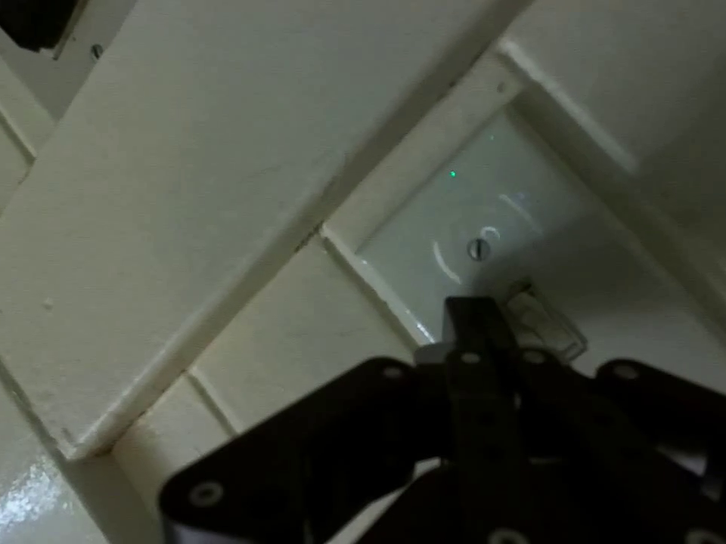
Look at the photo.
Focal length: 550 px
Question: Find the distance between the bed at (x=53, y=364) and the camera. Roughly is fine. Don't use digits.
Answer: Bed not visible

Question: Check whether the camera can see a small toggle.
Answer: Yes

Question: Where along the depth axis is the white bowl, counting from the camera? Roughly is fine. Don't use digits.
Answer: Not in this picture

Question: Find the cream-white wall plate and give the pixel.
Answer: (x=423, y=220)

